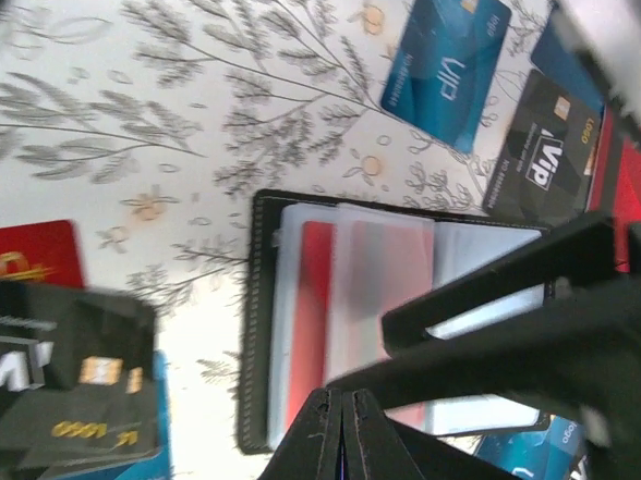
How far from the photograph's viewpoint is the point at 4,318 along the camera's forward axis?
158mm

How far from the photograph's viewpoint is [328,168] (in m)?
0.204

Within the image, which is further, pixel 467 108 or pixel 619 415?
pixel 467 108

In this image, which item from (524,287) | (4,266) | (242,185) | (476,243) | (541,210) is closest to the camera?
(524,287)

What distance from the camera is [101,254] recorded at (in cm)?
17.2

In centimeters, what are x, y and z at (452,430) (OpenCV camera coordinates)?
(6.0, 8.7, 21.1)

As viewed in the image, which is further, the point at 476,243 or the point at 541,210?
the point at 541,210

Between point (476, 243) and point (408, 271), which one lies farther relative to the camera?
point (476, 243)

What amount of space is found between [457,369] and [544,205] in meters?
0.179

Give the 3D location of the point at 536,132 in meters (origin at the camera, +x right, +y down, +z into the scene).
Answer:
(0.114, -0.057, 0.244)

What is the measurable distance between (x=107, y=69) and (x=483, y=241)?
0.567 ft

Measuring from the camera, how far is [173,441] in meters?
0.178

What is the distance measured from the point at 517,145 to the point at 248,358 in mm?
170

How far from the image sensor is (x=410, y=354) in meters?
0.107

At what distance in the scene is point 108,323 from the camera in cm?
16.9

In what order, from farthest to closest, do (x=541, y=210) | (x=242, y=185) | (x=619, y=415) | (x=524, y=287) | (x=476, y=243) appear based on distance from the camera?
1. (x=541, y=210)
2. (x=476, y=243)
3. (x=242, y=185)
4. (x=524, y=287)
5. (x=619, y=415)

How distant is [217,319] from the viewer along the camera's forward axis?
0.185 metres

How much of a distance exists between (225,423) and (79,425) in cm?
5.1

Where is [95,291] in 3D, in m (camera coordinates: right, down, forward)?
(-0.081, 0.018, 0.171)

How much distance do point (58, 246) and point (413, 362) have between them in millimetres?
131

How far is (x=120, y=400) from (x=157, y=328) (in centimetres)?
2.8

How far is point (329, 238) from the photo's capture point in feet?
0.619

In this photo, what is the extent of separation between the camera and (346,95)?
0.208 meters
